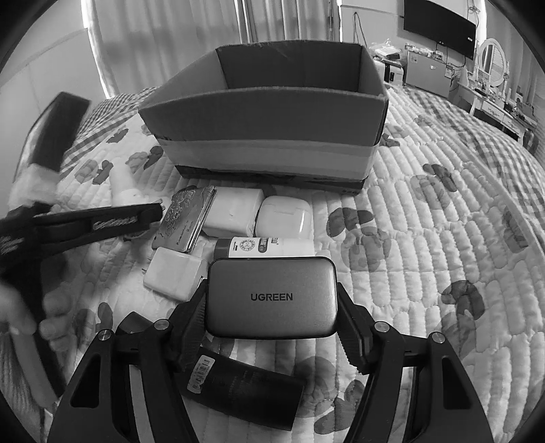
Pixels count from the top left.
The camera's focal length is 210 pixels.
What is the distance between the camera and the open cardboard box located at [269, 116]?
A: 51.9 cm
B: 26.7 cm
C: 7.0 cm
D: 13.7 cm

D

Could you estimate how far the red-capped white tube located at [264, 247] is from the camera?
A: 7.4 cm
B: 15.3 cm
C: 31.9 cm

B

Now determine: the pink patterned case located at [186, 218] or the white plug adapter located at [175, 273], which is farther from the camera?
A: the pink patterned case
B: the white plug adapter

A

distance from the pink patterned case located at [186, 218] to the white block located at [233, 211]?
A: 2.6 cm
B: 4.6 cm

B

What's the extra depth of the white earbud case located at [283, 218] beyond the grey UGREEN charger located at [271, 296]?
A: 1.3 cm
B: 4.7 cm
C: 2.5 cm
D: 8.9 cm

D

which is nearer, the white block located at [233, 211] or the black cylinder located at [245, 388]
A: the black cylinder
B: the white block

A

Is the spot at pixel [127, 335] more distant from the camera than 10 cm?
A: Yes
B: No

B

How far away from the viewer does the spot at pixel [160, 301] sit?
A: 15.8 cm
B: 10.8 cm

A

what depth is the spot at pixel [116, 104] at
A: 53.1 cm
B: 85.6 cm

A

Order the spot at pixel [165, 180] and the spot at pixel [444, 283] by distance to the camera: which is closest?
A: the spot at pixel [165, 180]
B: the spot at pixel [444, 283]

B

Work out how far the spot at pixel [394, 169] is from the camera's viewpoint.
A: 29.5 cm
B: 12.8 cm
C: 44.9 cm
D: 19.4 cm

D

